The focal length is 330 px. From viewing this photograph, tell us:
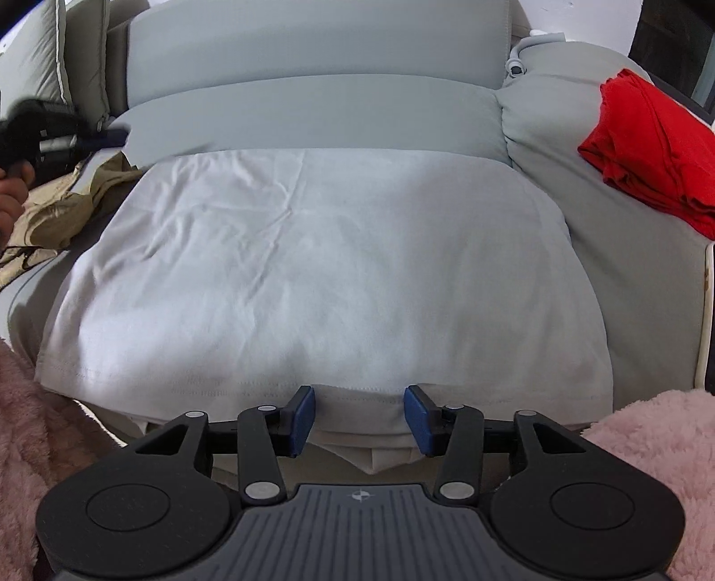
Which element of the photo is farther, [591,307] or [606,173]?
[606,173]

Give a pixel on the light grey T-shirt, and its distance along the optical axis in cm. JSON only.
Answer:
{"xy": [321, 268], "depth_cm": 20.5}

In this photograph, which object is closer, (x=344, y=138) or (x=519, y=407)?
(x=519, y=407)

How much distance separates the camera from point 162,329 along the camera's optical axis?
18.2cm

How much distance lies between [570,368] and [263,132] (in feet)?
1.338

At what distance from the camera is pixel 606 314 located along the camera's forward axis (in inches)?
7.99

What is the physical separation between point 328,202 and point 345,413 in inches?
6.50

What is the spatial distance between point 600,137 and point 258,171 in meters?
0.349

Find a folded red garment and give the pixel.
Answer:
(648, 143)

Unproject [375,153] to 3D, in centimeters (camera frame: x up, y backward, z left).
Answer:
(15.3, -29.5, -1.2)

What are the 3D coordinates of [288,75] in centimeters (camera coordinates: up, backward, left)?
(45.2, -50.5, 14.3)

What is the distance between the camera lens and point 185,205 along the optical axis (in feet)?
0.817

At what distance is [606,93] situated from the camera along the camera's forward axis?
0.231m

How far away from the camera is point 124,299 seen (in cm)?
19.5

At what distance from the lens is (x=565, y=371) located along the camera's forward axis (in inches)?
7.16

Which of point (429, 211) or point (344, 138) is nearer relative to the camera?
point (429, 211)

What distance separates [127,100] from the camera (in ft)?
1.830

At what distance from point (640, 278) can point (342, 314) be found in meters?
0.238

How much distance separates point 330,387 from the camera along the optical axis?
0.555ft

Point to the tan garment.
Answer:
[58, 214]
